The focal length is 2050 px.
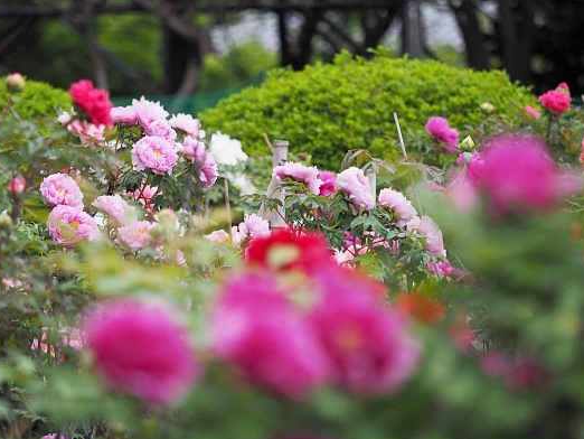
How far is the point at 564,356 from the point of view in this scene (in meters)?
2.26

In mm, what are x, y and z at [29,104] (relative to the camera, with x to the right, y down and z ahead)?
(-1296, -566, 10099)

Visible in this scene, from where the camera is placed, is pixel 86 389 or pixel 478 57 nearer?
pixel 86 389

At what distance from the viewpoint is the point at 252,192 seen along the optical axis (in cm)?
734

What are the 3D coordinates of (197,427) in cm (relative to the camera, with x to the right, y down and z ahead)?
(-13, 28, 273)

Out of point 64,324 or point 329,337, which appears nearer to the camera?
point 329,337

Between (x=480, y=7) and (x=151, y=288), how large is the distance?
21017 millimetres

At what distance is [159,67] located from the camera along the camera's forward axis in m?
34.0

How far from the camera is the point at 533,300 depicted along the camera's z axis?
258 cm

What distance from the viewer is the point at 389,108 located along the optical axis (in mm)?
10208

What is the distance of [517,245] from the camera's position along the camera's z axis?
2.37m

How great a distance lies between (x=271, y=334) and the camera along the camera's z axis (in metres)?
2.13

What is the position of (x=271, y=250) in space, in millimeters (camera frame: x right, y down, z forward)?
(-28, 41, 2748)

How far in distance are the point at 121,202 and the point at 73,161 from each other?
0.84 feet

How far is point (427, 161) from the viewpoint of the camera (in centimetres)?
836

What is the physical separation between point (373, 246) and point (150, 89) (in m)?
21.9

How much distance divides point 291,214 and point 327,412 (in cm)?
371

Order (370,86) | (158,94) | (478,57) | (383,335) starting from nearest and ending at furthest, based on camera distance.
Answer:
(383,335) → (370,86) → (478,57) → (158,94)

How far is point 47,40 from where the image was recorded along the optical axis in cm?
3216

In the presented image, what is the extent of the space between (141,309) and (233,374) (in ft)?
0.47

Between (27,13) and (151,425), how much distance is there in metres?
19.9

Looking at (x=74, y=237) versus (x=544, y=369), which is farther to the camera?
(x=74, y=237)

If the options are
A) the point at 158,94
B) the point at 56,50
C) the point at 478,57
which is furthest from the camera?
the point at 56,50
